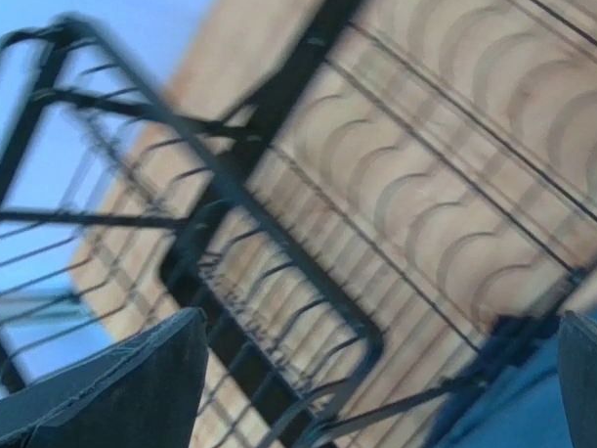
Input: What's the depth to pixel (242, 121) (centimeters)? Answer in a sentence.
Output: I'd estimate 57.3 cm.
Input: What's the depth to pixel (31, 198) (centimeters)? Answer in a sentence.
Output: I'd estimate 70.0 cm.
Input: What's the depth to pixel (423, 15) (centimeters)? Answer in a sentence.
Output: I'd estimate 50.7 cm.
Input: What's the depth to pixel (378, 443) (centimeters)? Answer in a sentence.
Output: I'd estimate 52.2 cm.
